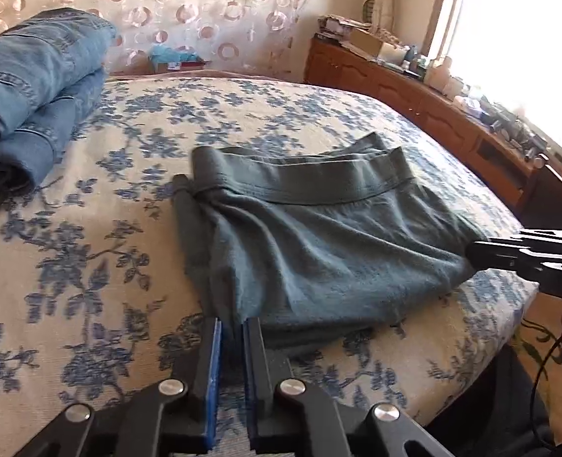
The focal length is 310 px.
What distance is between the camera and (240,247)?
0.486ft

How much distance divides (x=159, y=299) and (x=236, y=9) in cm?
220.2

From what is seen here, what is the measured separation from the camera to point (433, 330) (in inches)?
6.74

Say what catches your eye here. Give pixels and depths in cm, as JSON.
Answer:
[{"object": "grey-green pants", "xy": [314, 237], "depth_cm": 17.6}, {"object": "floral bed", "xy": [13, 316], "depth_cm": 10.3}]

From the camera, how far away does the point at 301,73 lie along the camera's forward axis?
2243mm

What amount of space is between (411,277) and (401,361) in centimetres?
5.0

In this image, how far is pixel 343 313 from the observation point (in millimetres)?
140

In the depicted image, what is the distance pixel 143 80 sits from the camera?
14.74 inches

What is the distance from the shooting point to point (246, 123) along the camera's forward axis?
1.045 ft

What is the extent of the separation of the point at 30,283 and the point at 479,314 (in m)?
0.302

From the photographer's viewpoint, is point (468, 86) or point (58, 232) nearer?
point (58, 232)

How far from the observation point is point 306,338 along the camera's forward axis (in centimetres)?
13.4

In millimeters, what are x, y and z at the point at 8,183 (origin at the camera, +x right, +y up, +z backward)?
(-189, 37, -149)

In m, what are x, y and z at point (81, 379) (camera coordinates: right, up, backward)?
(-0.083, -0.065, -0.098)

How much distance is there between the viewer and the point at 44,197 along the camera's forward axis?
0.167 m

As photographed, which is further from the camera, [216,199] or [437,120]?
[437,120]

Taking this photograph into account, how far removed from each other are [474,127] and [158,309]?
153.5 centimetres
